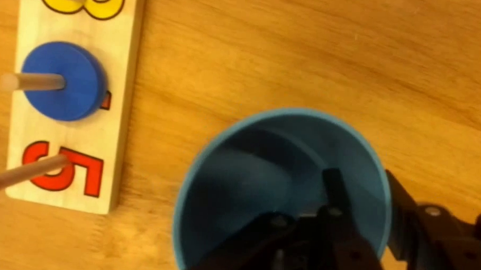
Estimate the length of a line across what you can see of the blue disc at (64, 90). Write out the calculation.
True span ≈ 3.9 cm
Opposite edges: (60, 41), (68, 120)
Span in the image = √((68 - 60)² + (120 - 41)²) = 79 px
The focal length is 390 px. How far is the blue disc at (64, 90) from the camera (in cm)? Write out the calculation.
Distance = focal length · true span / span in the image = 390 · 3.9 / 79 = 19.3 cm
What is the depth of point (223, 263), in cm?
9.9
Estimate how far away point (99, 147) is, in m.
0.209
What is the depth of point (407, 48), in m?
0.211
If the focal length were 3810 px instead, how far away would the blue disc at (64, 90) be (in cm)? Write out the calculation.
Distance = focal length · true span / span in the image = 3810 · 3.9 / 79 = 188.1 cm
